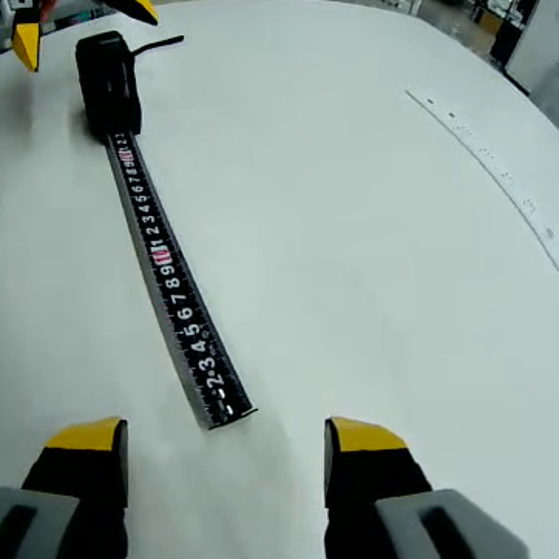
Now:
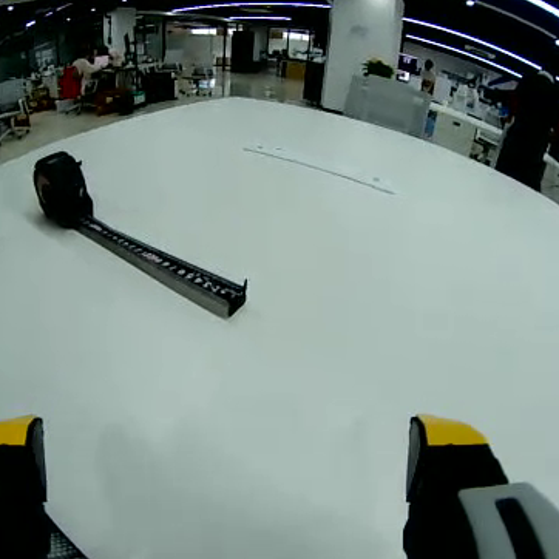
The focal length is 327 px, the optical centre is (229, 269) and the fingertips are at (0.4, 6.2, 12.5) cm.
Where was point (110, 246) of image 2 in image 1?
[121, 186]
